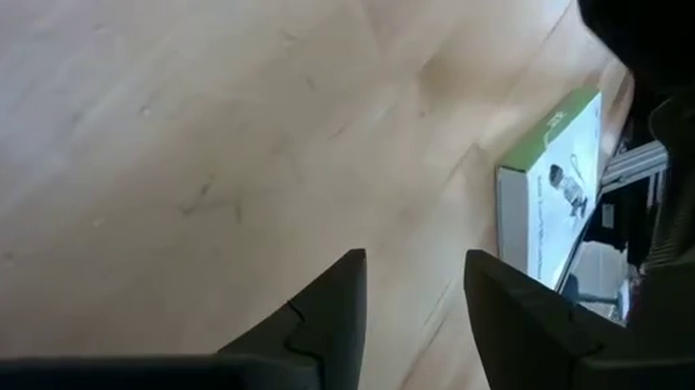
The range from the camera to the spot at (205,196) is 9cm.
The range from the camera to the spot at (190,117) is 8cm.
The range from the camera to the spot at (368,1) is 11cm.
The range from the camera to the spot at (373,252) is 13cm.
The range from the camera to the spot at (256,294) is 10cm.
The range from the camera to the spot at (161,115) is 8cm.
